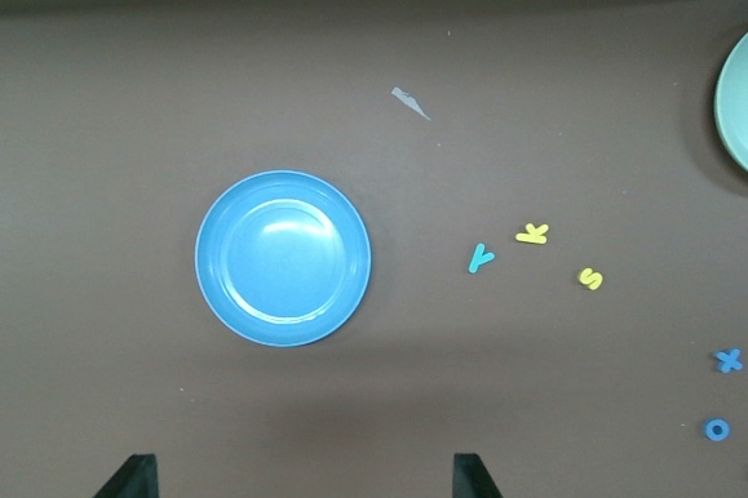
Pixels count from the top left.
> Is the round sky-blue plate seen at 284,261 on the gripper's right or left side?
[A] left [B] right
[A]
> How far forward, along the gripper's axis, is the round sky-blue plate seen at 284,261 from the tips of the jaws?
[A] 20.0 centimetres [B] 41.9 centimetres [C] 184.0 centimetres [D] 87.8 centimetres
[B]
